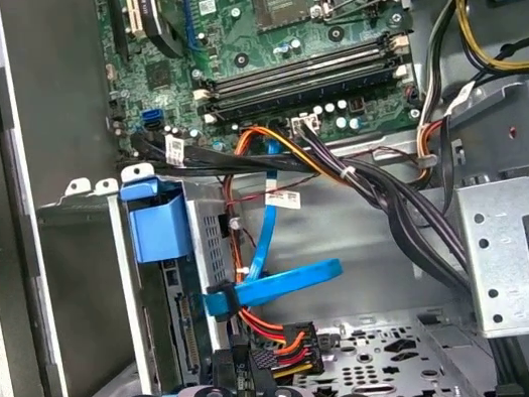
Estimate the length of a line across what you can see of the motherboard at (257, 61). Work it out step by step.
Physical size ≈ 24.8 cm
Edge pixels: (106, 61), (410, 61)
Size in the image = 410 − 106 = 304 px
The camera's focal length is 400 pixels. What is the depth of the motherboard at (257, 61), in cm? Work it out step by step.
Distance from the camera = focal length × physical size ÷ size in the image = 400 × 24.8 ÷ 304 = 32.6 cm
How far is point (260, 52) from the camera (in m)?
0.322
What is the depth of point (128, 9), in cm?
33.5
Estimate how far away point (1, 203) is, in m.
0.198
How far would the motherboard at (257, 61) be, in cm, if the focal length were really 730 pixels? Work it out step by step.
Distance from the camera = focal length × physical size ÷ size in the image = 730 × 24.8 ÷ 304 = 59.6 cm
